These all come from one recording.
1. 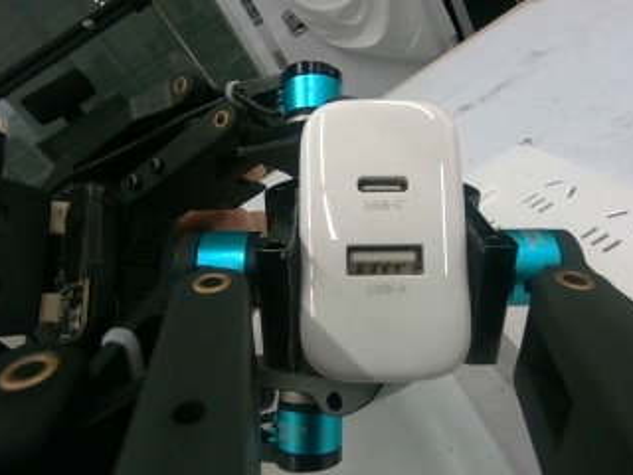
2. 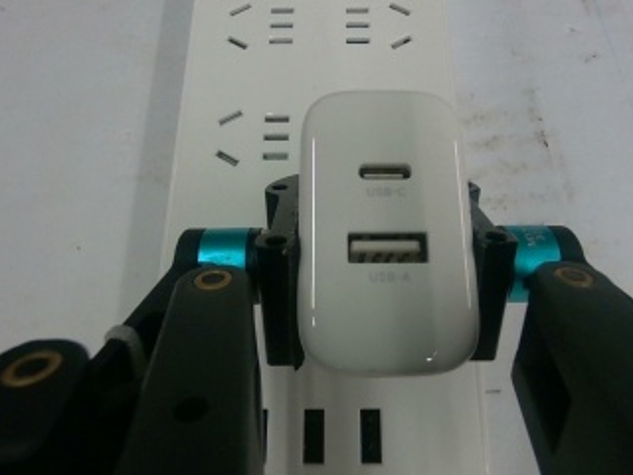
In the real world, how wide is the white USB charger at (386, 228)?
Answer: 34mm
